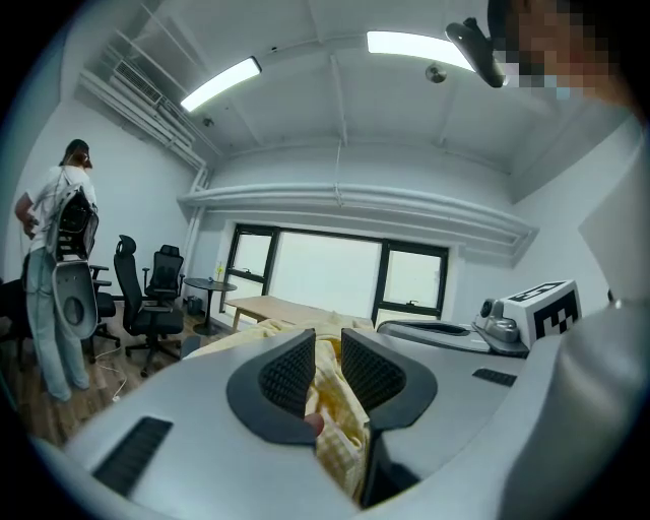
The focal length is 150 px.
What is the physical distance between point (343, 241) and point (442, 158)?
2063 millimetres

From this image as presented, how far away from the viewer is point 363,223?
207.7 centimetres

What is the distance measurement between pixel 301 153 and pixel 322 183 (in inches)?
50.04

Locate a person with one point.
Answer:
[52,284]

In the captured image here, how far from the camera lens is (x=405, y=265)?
2144 mm

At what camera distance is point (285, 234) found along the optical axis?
2.632m

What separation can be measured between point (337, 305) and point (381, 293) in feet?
2.197

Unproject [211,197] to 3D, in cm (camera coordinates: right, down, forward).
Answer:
(-192.6, -100.6, 212.1)

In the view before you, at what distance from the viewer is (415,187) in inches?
72.23

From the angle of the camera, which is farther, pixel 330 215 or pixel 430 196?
pixel 330 215

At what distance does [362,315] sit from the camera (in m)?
2.144

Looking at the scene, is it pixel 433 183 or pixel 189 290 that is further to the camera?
pixel 189 290

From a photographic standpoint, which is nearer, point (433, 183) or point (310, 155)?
point (433, 183)

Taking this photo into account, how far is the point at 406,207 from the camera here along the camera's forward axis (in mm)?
1614

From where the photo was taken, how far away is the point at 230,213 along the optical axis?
2.615 meters

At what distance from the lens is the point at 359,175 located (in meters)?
2.028

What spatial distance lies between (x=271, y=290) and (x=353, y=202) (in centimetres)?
192.8

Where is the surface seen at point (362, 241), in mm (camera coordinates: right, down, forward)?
(538, -252, 2318)
